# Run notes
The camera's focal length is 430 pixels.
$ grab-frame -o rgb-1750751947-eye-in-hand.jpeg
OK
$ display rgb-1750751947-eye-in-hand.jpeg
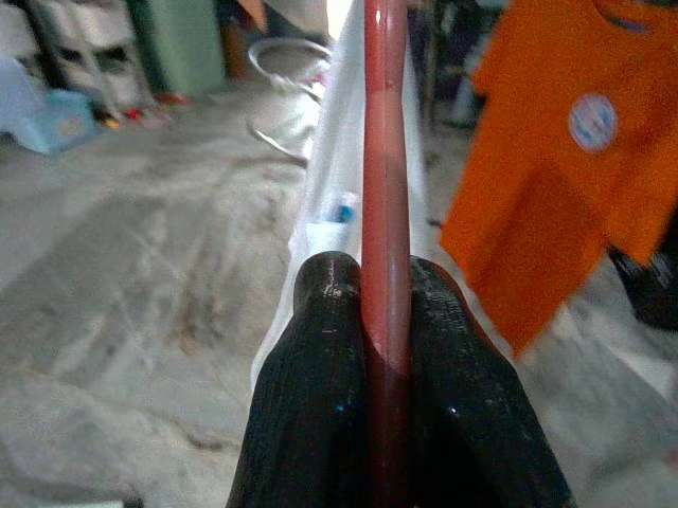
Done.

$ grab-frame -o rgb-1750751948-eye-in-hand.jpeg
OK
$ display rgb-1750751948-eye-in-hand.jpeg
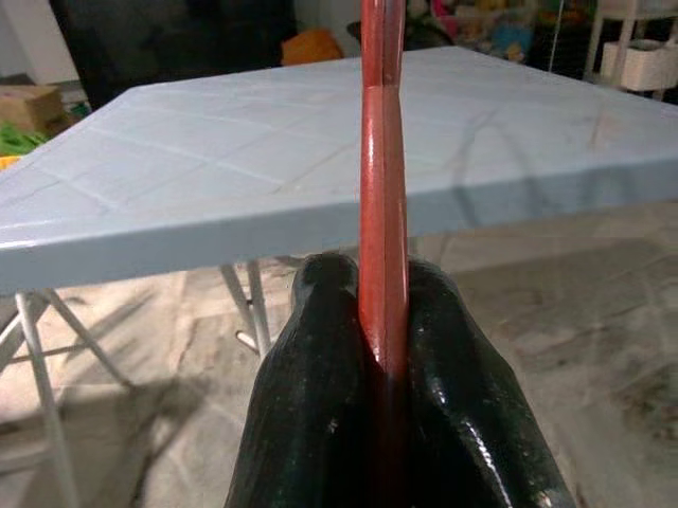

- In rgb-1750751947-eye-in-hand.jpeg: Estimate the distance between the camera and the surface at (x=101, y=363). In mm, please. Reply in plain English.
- The depth is 972mm.
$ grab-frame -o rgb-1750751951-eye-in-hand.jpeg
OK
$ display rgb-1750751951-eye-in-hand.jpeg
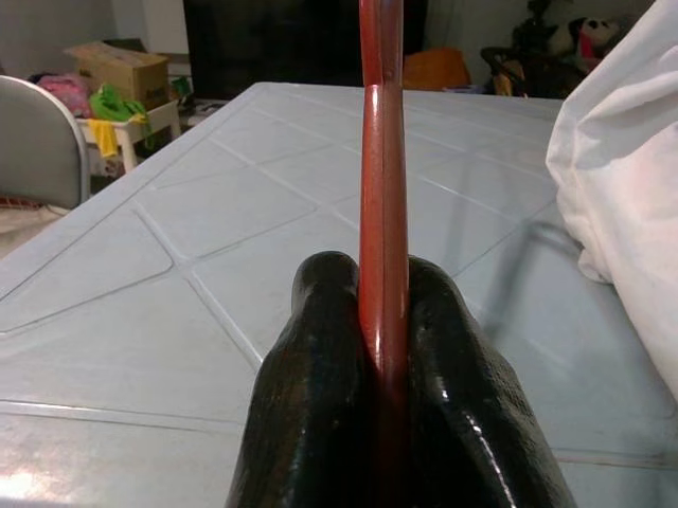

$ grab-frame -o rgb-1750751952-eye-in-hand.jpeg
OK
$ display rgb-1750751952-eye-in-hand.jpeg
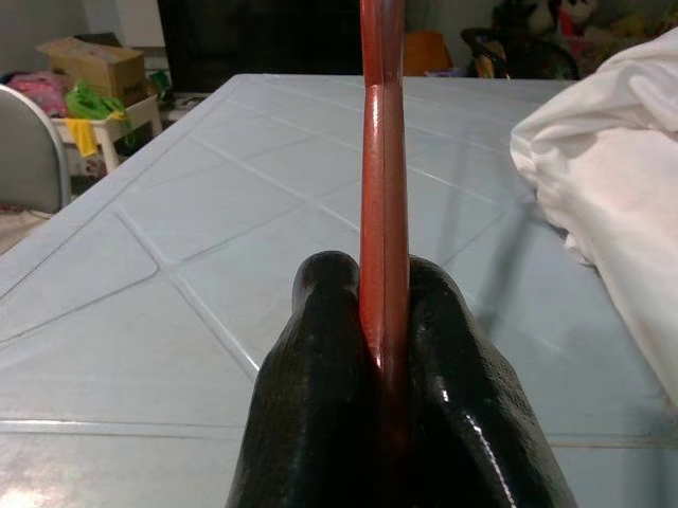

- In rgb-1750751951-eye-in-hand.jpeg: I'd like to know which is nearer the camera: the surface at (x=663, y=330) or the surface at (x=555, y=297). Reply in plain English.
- That's the surface at (x=663, y=330).
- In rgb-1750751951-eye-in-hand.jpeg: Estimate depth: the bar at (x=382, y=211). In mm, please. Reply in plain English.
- Approximately 74mm.
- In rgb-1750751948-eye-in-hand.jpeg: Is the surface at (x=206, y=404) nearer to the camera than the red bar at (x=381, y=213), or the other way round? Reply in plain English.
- The red bar at (x=381, y=213) sits closer.
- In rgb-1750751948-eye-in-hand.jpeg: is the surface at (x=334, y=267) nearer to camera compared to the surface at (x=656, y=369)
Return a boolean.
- True
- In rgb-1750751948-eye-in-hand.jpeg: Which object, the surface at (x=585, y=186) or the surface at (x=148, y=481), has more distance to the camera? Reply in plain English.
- the surface at (x=148, y=481)
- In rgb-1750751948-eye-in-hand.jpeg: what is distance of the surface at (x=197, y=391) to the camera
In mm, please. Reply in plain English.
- Roughly 1098mm from the viewpoint.
